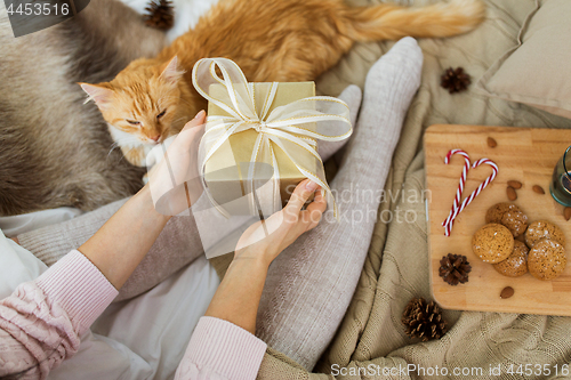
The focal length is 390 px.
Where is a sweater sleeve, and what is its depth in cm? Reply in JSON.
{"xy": [220, 353], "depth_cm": 39.9}
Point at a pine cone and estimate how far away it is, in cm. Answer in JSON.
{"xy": [424, 320], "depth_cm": 51.8}
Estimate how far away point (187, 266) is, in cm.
56.6
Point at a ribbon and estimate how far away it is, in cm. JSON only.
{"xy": [267, 127], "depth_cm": 44.1}
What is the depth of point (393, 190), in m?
0.632
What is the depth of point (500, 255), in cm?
49.3
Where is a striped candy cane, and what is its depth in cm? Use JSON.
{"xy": [461, 180], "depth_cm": 55.4}
